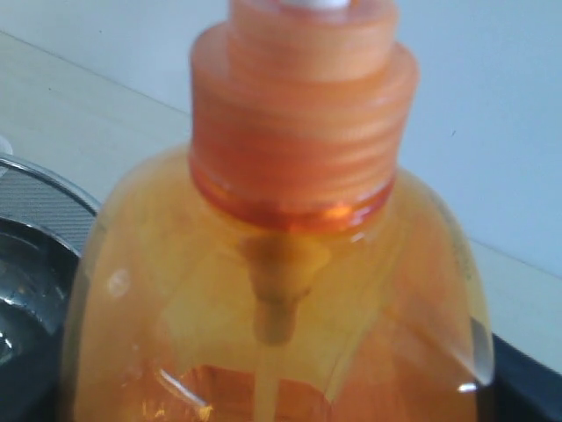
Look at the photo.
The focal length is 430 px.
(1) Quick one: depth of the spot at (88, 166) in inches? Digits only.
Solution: 13.8
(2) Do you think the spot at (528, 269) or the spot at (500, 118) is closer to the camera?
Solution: spot at (500, 118)
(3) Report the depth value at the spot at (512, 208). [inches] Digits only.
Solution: 16.2
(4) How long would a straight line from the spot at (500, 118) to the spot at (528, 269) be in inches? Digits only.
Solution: 7.1
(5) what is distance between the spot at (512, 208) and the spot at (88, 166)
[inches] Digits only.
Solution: 14.9
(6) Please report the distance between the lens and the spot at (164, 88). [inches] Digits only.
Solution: 16.9
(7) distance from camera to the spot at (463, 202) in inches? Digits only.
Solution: 16.6
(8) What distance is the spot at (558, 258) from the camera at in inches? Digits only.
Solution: 17.1
